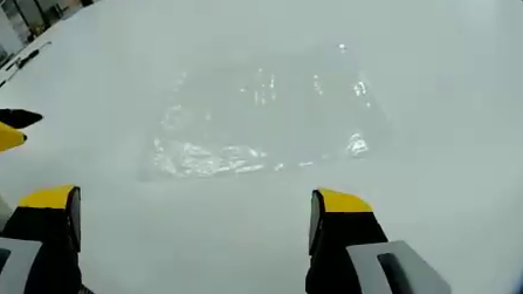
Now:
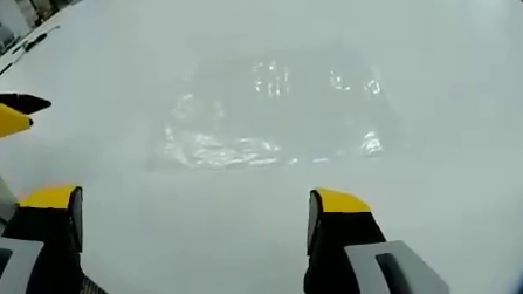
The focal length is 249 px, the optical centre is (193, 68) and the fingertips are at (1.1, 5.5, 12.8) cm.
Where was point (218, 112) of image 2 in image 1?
[207, 121]
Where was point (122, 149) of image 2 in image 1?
[115, 160]
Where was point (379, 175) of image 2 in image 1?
[369, 175]
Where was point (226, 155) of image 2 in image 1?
[214, 163]
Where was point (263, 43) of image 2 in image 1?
[250, 50]
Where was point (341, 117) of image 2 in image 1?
[328, 120]
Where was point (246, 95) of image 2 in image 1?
[234, 102]
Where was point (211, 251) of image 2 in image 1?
[204, 256]
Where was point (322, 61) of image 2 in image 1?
[309, 65]
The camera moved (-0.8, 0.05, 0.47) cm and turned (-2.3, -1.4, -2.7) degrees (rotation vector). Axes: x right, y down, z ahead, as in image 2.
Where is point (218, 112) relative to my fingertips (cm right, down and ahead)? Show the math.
Match in image 1: (207, 121)
Lens distortion: small
Corrected for the turn = (207, 121) rotated by (2.3, 1.4, 2.7) degrees = (211, 111)
Disparity in x = 211 - 218 = -7 px, too small to triangulate
Estimated depth ~ 26.1 cm
Right of the camera = (x - centre x) * depth / focal length = (218 - 193) * 26.1 / 249 = 2.6 cm
Down from the camera = (y - centre y) * depth / focal length = (112 - 68) * 26.1 / 249 = 4.6 cm
From the fingertips = (right, down, depth) - fingertips = (2.6, 4.6, 26.1) - (1.1, 5.5, 12.8) = (1.5, -0.9, 13.3) cm
Between the fingers? no
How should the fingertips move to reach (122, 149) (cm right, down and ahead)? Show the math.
Match in image 1: (115, 160)
Lens distortion: small
Corrected for the turn = (115, 160) rotated by (2.3, 1.4, 2.7) degrees = (119, 145)
Disparity in y = 145 - 149 = -4 px, too small to triangulate
Estimated depth ~ 25.9 cm
Right of the camera ~ -7.9 cm
Down from the camera ~ 9.0 cm
From the fingertips = (right, down, depth) - fingertips = (-7.9, 9.0, 25.9) - (1.1, 5.5, 12.8) = (-9.0, 3.5, 13.1) cm
Between the fingers? no
